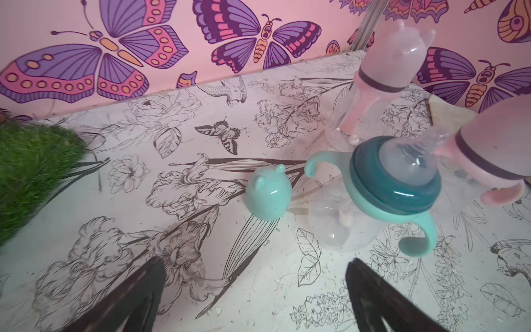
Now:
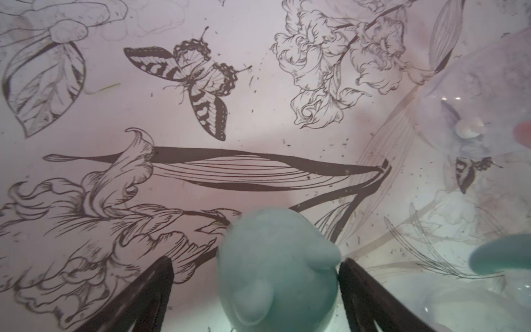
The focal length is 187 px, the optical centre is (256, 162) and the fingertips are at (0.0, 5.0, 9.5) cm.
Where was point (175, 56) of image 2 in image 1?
[214, 127]
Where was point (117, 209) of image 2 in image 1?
[196, 180]
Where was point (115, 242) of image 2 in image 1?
[196, 191]
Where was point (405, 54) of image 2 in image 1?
[320, 115]
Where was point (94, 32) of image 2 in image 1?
[183, 123]
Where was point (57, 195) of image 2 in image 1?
[174, 176]
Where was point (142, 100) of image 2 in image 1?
[202, 143]
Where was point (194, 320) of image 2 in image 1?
[230, 218]
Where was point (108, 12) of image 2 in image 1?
[188, 115]
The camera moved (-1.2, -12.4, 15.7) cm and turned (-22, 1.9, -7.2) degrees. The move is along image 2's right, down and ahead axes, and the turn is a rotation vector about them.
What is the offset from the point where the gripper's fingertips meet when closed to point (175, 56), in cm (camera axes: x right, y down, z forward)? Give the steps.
Match in image 1: (214, 127)
Lens distortion: small
Corrected for the turn = (214, 127) rotated by (22, -1.9, 7.2) degrees = (210, 35)
Disparity in x = 210 - 175 = 35 px
Pixels from centre = 210 - 256 = -46 px
Depth = (focal length × move right - pixels from centre × move ahead) / disparity = (187 × (-1.2) - (-46) × 15.7) / 35 = (-224.4 - (-722.2)) / 35 = 497.8 / 35 = 14.2 cm
Right of the camera ≈ -6.2 cm
Down from the camera ≈ -7.6 cm
Offset = (right, down, depth) - fingertips = (-6.2, -7.6, 14.2) - (0.0, 5.0, 9.5) = (-6.2, -12.6, 4.7) cm
Between the fingers? no
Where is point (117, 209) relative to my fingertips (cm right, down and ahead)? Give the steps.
Match in image 1: (196, 180)
Lens distortion: small
Corrected for the turn = (196, 180) rotated by (22, -1.9, 7.2) degrees = (189, 98)
Disparity in y = 98 - 209 = -111 px
Pixels from centre = 98 - 162 = -64 px
Depth = (focal length × move down - pixels from centre × move ahead) / disparity = (187 × (-12.4) - (-64) × 15.7) / (-111) = (-2318.8 - (-1004.8)) / (-111) = -1314 / (-111) = 11.8 cm
Right of the camera ≈ -8.8 cm
Down from the camera ≈ 2.8 cm
Offset = (right, down, depth) - fingertips = (-8.8, 2.8, 11.8) - (0.0, 5.0, 9.5) = (-8.8, -2.2, 2.3) cm
Between the fingers? no
